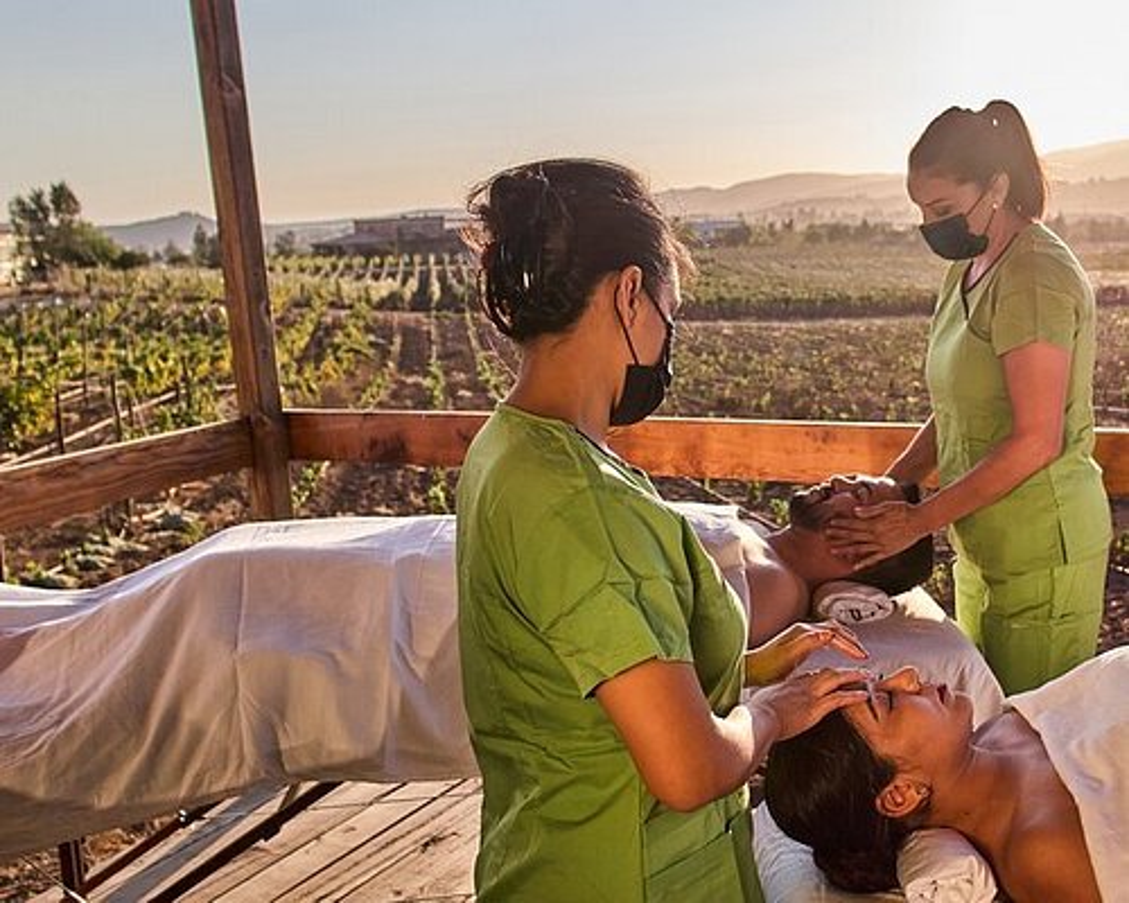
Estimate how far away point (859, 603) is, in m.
1.90
